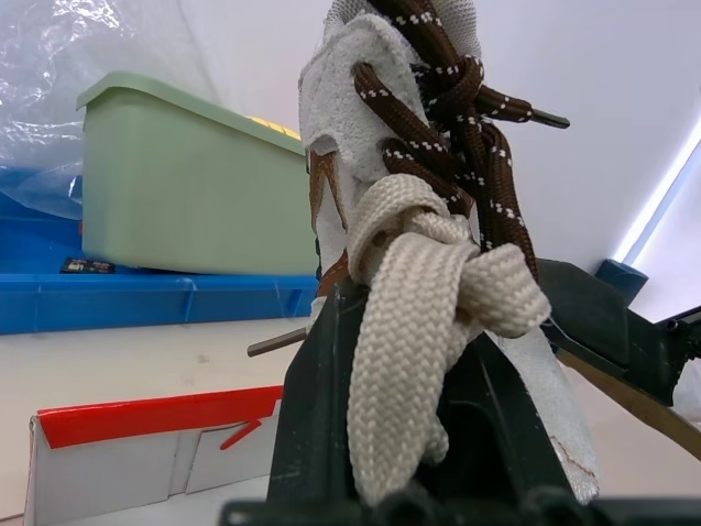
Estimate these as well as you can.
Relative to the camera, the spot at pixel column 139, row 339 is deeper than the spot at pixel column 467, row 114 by 294 mm.
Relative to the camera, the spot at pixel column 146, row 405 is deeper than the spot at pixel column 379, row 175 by 140 mm.
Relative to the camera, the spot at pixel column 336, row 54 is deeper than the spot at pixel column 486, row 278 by 28 mm.
